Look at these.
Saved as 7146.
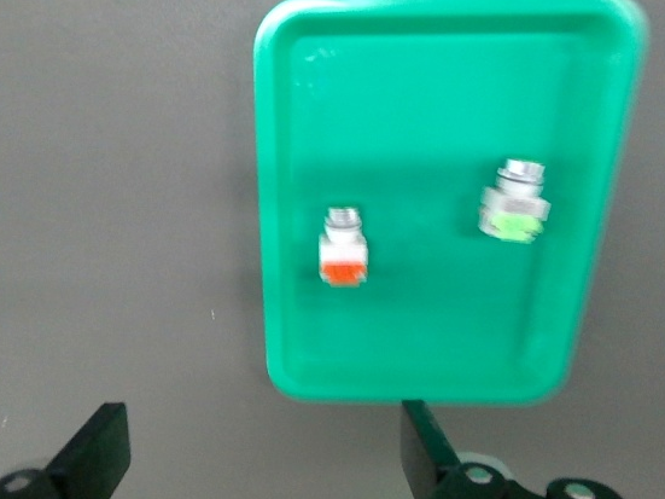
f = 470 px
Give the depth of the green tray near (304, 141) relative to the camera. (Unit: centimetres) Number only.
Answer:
37
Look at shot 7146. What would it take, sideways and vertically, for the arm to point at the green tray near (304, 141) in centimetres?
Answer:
2 right and 13 up
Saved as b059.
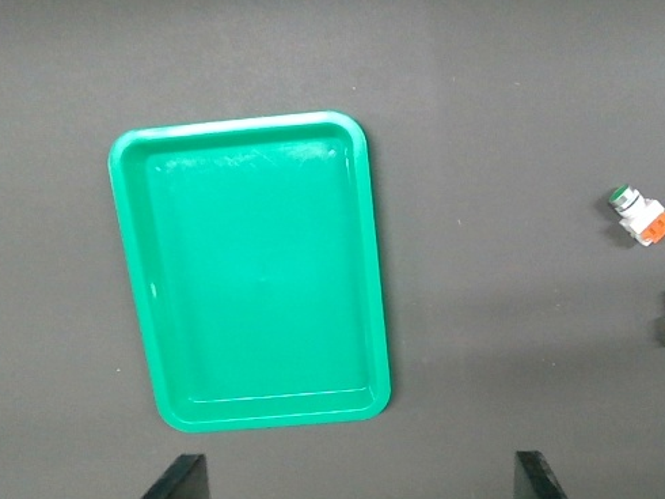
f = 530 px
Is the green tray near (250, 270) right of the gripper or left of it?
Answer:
left
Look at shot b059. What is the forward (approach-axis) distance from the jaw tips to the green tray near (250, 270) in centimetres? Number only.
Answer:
42
